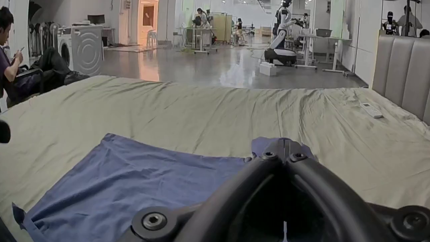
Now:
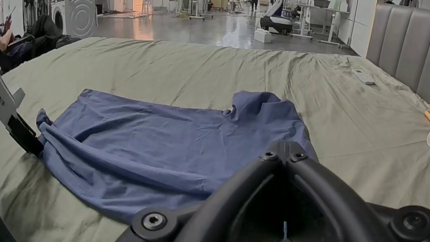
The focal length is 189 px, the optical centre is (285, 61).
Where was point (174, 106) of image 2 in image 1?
[197, 154]
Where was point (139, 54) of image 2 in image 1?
[152, 97]
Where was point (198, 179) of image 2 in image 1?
hidden
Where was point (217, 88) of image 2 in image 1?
[235, 134]
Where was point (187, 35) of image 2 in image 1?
[192, 69]
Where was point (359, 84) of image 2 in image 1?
[368, 119]
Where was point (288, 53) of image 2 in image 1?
[297, 91]
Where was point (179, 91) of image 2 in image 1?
[199, 138]
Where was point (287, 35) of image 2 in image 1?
[292, 66]
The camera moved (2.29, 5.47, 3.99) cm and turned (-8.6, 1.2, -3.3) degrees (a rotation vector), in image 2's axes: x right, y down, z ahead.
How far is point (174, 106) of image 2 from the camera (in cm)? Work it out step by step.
Match in image 1: (197, 154)
Lens distortion: too large to triangulate
Estimated depth ≈ 42.5 cm
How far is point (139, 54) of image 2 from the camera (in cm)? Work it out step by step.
Match in image 1: (152, 97)
Lens distortion: too large to triangulate
Estimated depth ≈ 71.3 cm
